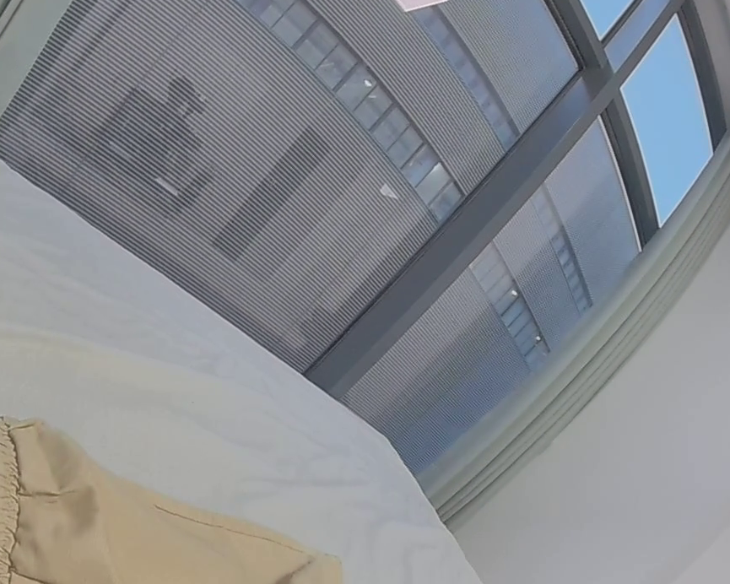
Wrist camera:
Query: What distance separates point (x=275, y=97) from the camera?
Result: 1.20 m
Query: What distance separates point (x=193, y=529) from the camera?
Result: 0.32 m
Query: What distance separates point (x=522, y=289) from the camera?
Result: 1.83 m
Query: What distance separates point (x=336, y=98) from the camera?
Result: 1.29 m
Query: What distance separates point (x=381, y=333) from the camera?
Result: 1.53 m
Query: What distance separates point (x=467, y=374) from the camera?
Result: 1.86 m
